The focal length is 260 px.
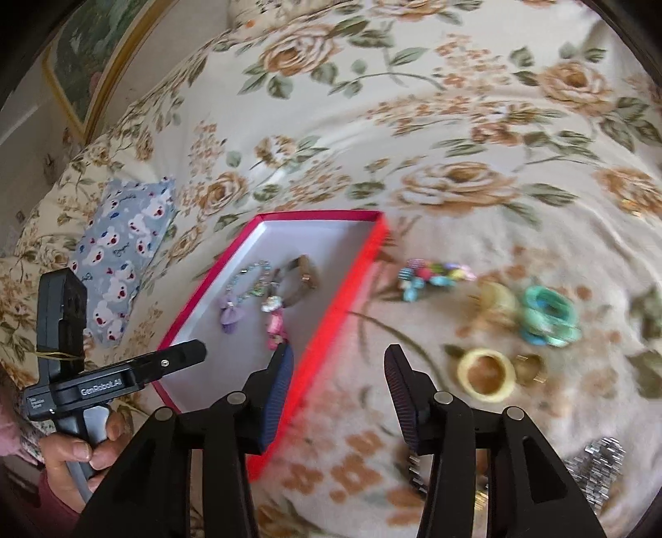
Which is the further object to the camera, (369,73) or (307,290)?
(369,73)

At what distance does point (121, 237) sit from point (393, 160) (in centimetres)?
72.3

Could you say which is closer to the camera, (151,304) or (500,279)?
(500,279)

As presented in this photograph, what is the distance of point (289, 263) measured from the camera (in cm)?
29.1

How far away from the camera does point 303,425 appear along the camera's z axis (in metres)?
0.172

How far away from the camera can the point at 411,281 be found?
0.212 metres

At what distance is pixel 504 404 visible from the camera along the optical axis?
0.122m

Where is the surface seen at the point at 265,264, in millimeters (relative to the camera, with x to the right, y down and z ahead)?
(-92, -26, 324)

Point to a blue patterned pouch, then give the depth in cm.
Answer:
(119, 252), 51.5 cm

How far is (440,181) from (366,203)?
100 millimetres

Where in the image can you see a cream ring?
(487, 374)

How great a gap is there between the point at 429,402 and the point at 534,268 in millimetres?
170

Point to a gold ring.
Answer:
(532, 368)

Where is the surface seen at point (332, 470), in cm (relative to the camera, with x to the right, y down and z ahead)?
(-0.2, 12.6, 13.8)

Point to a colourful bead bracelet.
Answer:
(434, 275)

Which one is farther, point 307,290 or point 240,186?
point 240,186

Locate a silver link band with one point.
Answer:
(595, 468)

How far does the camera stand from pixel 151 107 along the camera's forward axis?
0.535 m

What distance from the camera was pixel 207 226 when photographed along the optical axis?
54.4 centimetres

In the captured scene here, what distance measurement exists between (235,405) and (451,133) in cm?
44.5

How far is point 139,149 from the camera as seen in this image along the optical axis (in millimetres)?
608

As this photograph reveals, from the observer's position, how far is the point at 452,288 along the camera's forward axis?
196 mm
